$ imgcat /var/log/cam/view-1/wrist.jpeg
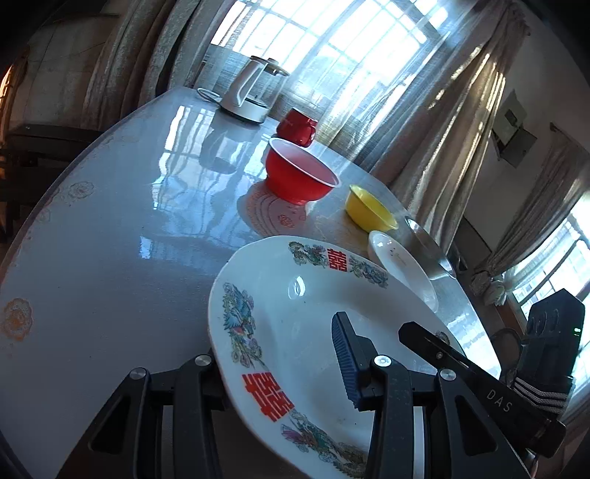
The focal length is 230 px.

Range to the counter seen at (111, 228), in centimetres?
Estimated at 12.7cm.
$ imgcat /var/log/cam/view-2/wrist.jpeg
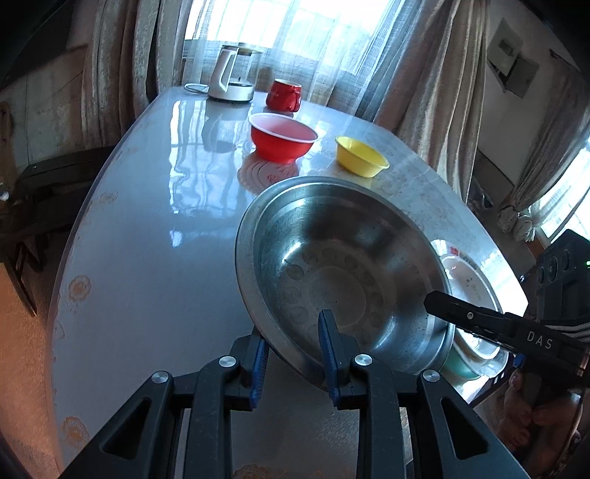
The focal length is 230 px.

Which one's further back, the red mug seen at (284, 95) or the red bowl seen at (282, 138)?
Farther: the red mug
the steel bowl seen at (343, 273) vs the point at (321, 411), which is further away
That would be the steel bowl seen at (343, 273).
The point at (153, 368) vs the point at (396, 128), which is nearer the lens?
The point at (153, 368) is nearer.
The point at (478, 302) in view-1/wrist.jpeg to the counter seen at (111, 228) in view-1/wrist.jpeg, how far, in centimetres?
My estimate is 250.7cm.
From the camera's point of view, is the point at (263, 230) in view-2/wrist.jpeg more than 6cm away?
yes
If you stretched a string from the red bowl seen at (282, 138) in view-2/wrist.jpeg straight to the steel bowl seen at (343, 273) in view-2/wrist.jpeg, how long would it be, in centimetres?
It comes to 20.1cm.
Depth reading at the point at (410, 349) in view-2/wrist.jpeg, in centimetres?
Approximately 14.6cm.
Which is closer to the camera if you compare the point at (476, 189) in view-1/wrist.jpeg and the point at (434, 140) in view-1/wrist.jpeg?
Looks like the point at (434, 140) in view-1/wrist.jpeg.
